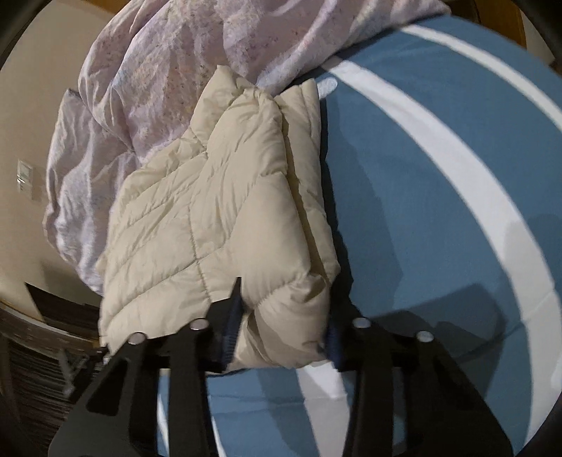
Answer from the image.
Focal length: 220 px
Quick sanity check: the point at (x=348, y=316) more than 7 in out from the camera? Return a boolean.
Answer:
False
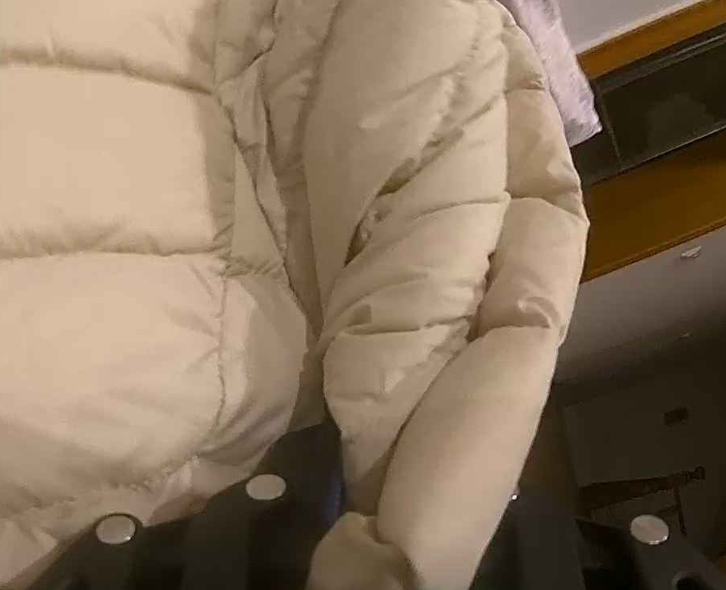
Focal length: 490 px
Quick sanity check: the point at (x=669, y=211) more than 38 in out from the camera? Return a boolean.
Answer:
True
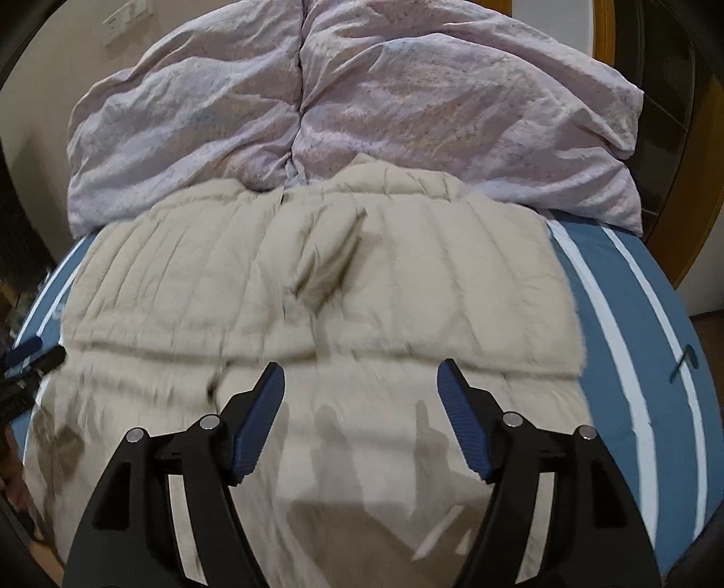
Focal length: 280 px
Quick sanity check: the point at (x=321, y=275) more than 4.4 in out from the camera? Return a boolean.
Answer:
True
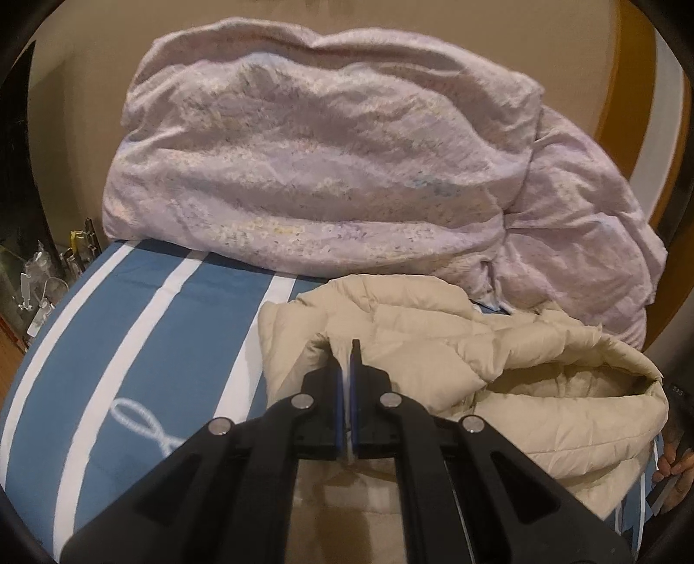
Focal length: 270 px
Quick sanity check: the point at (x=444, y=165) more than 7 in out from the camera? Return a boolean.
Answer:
True
